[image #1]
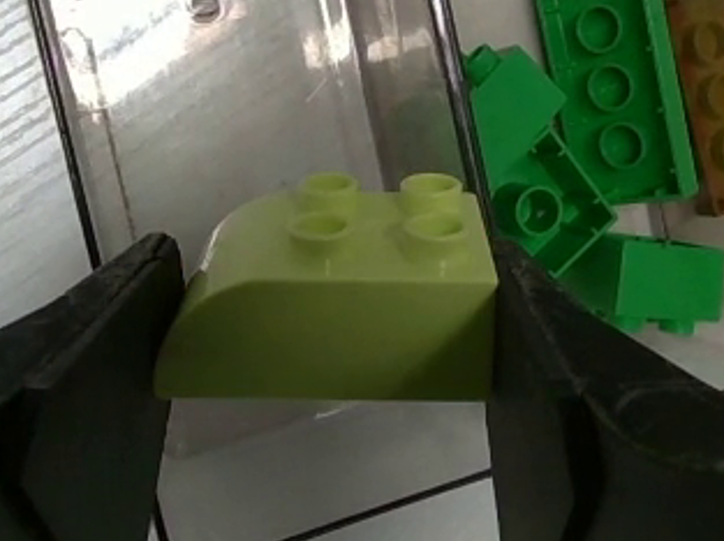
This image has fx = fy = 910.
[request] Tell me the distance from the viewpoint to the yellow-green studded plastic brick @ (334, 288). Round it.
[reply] 13 cm
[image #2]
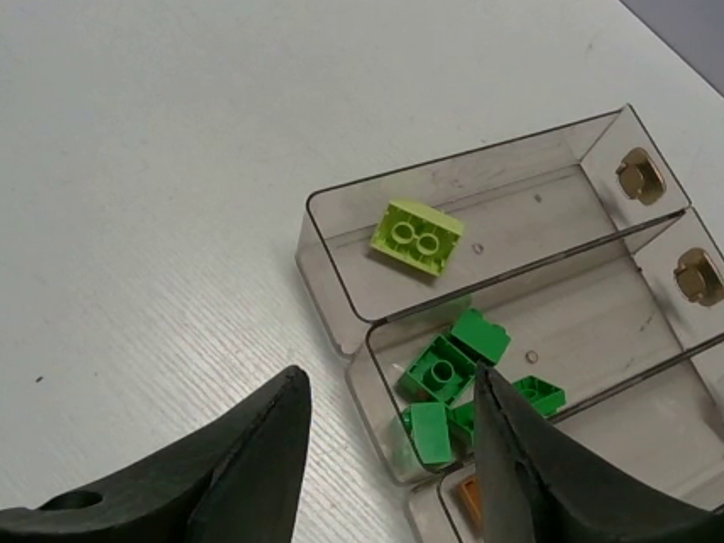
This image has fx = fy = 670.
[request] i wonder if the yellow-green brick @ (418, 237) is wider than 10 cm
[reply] no
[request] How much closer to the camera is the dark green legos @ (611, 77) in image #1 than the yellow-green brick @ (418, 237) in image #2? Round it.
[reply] 15 cm
